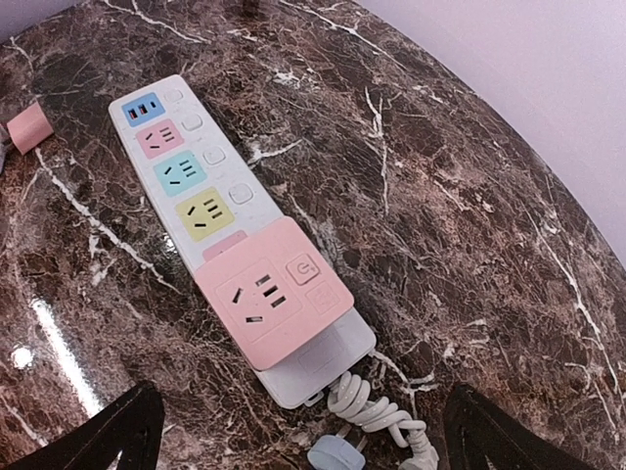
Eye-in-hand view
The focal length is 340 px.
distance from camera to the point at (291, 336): 149 mm
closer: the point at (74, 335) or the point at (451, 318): the point at (74, 335)
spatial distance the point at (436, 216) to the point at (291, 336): 213 mm
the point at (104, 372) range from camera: 199 mm
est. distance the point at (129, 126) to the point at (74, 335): 177 mm
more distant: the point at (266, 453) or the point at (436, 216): the point at (436, 216)
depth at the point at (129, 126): 253 mm
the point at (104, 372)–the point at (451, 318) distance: 279 mm
